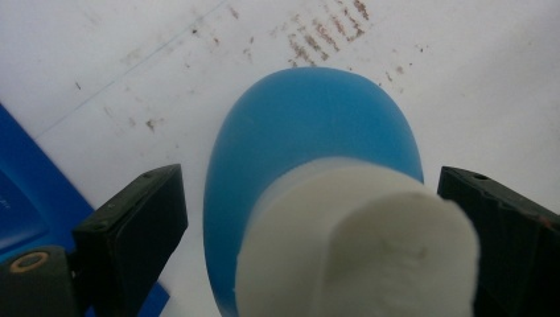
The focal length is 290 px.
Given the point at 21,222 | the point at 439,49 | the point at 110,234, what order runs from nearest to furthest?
the point at 110,234 < the point at 21,222 < the point at 439,49

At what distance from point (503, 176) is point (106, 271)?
0.29 metres

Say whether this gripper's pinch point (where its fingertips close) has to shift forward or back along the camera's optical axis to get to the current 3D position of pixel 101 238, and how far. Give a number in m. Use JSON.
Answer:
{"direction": "back", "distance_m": 0.053}

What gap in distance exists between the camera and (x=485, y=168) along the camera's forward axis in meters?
0.24

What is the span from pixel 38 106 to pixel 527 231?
0.28 m

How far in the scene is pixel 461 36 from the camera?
222mm

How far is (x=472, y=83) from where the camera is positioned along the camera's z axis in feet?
0.74

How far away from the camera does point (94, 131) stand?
21.4cm

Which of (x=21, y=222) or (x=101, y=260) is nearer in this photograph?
(x=101, y=260)

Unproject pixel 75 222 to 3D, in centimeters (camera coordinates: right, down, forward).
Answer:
(-14.0, 4.3, 19.4)

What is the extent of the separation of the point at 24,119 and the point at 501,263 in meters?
0.29

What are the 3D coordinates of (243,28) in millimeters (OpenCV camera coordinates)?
(-27, -96, 211)

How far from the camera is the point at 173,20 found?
0.21 meters

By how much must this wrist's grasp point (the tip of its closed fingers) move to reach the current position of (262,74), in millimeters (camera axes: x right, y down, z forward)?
(-23, -71, 103)

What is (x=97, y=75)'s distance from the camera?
0.21 metres

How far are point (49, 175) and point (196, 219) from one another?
0.350 ft

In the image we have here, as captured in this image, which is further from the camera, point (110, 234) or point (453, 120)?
point (453, 120)

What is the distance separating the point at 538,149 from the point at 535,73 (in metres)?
0.06

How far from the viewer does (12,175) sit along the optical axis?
6.87 inches

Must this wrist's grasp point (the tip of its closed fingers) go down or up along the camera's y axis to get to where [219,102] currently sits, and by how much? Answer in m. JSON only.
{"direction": "up", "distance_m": 0.050}

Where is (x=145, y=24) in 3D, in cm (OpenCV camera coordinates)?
(-9.7, -9.8, 20.7)

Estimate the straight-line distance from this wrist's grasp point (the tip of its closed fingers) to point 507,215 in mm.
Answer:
64

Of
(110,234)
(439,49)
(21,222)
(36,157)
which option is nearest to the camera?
(110,234)

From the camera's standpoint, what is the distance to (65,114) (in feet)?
0.69

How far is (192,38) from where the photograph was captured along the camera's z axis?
0.688 feet

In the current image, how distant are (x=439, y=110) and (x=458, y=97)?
0.75 inches
